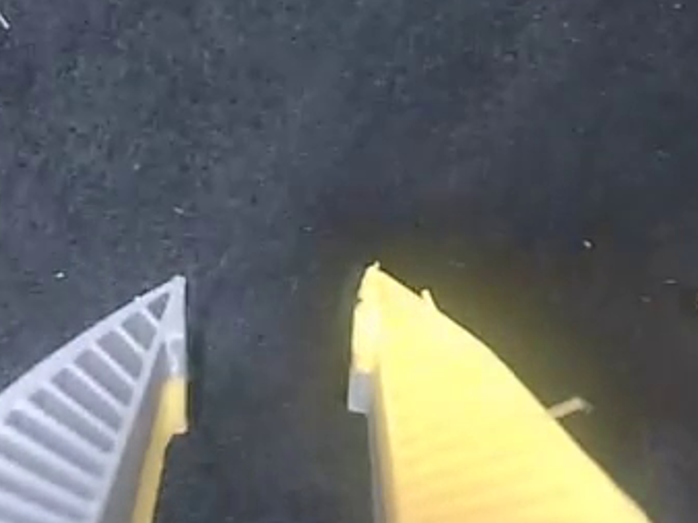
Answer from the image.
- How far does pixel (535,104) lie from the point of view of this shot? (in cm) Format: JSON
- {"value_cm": 15.3}
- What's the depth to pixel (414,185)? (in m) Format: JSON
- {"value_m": 0.155}
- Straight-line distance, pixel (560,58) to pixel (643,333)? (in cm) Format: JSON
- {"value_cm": 4.9}
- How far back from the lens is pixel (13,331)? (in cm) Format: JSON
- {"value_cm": 15.7}
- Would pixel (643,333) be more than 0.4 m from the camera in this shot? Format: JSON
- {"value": false}
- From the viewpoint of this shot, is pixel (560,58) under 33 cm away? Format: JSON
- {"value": true}
